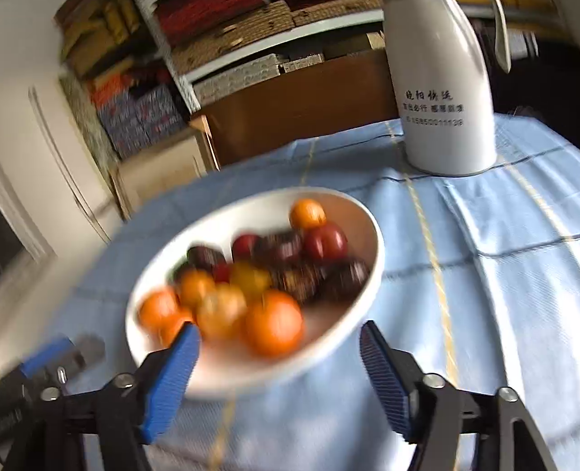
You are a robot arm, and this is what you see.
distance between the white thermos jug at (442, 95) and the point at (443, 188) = 11 cm
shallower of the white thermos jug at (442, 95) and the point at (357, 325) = the point at (357, 325)
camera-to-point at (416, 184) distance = 33 cm
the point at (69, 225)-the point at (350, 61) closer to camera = the point at (350, 61)
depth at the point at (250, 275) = 23 cm
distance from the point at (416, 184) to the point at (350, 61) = 87 cm
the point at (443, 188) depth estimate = 30 cm
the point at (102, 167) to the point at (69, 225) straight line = 40 cm
